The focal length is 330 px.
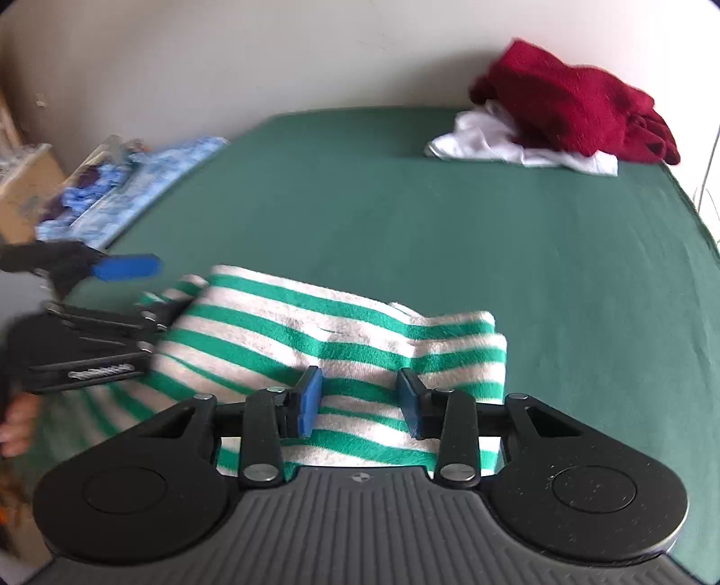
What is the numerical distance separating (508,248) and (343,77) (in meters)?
0.494

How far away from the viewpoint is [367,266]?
30.7 cm

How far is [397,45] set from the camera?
47.3 cm

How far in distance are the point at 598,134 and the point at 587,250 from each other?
163 mm

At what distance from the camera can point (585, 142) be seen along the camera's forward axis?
29.8 centimetres

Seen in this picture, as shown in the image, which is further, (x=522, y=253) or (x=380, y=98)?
(x=380, y=98)

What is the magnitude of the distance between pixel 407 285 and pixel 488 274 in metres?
0.070

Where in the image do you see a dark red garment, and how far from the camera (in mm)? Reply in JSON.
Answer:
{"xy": [571, 103], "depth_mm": 301}

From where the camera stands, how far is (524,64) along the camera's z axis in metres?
0.356

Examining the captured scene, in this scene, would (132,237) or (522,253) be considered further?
(132,237)

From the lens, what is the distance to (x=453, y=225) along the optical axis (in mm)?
329

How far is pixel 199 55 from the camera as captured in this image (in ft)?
1.905

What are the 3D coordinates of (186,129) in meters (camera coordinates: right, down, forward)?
(-0.492, -0.473, 0.769)

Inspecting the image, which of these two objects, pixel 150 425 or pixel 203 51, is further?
pixel 203 51

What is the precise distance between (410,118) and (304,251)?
41.0cm

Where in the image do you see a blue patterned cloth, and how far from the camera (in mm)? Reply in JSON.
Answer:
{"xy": [135, 180], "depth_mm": 722}

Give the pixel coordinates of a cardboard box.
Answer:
(22, 189)

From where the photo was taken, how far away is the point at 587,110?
0.292 m

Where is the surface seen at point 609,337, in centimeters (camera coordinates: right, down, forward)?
(18.6, 2.9, 20.2)

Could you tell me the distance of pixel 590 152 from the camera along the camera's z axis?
30.4 centimetres
